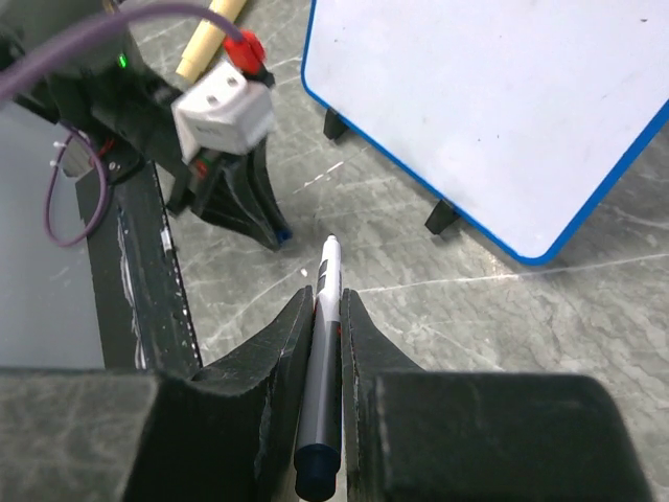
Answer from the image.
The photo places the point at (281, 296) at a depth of 391 millimeters.
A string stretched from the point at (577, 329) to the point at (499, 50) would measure 200 millimeters.
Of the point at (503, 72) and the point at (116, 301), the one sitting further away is the point at (116, 301).
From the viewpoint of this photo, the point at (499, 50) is 264 millimeters away.
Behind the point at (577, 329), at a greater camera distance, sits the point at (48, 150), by 318 millimeters.
